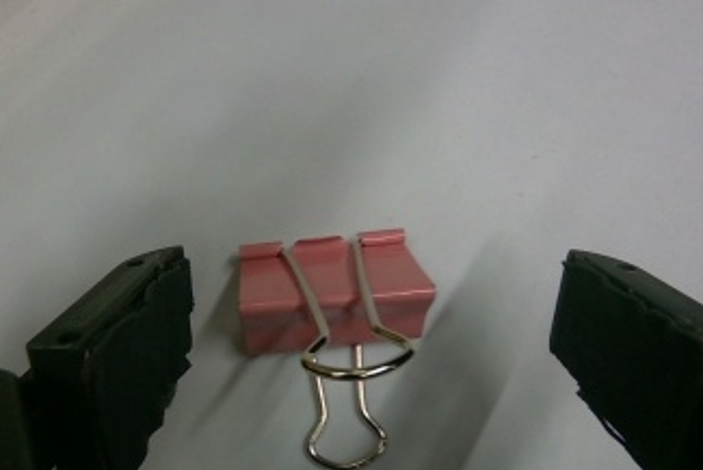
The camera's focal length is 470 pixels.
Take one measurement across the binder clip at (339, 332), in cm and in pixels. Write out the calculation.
Actual span: about 5.3 cm
Endpoints: (330, 238), (354, 468)
Apparent span = sqrt((354 - 330)^2 + (468 - 238)^2) = 231 px
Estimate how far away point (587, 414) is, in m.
0.113
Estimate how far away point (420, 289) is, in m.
0.099
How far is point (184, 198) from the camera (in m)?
0.125
